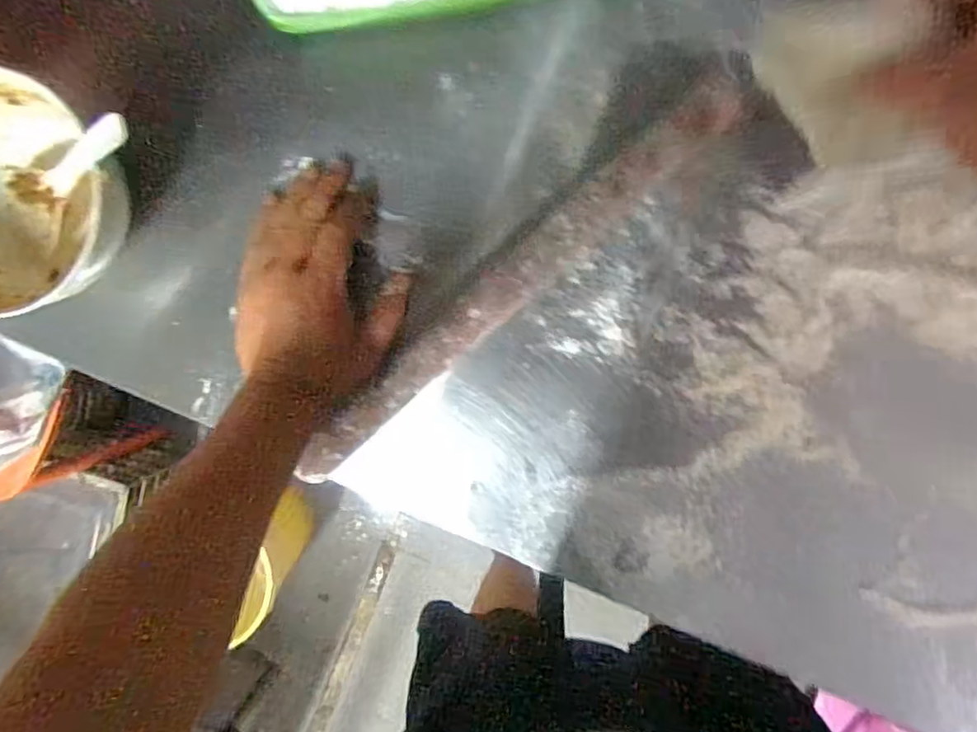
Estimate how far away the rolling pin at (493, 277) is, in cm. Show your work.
Endpoints: (296, 468), (743, 80)
Actual size ≈ 40.6 cm
Apparent size = √((743 - 296)² + (468 - 80)²) = 592 px
Focal length ≈ 640 px
Distance = focal length · actual size / apparent size = 640 · 40.6 / 592 = 43.9 cm
